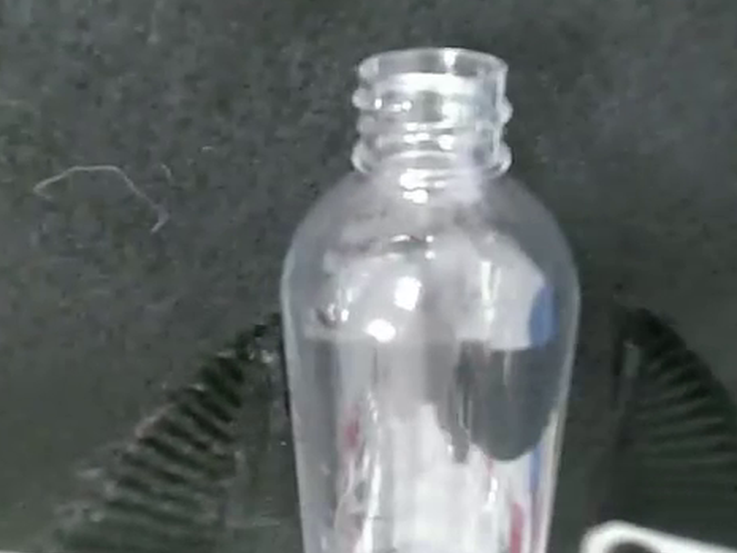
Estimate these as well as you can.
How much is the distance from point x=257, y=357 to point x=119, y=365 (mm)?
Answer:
About 37 mm apart.
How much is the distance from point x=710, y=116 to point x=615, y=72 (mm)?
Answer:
About 18 mm apart.
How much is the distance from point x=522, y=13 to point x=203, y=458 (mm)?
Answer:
About 79 mm apart.
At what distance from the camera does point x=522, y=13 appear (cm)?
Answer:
The depth is 10.6 cm.
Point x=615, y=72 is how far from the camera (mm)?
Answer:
I'd say 109 mm.
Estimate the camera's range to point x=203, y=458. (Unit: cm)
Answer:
Point x=203, y=458 sits about 9.9 cm away.
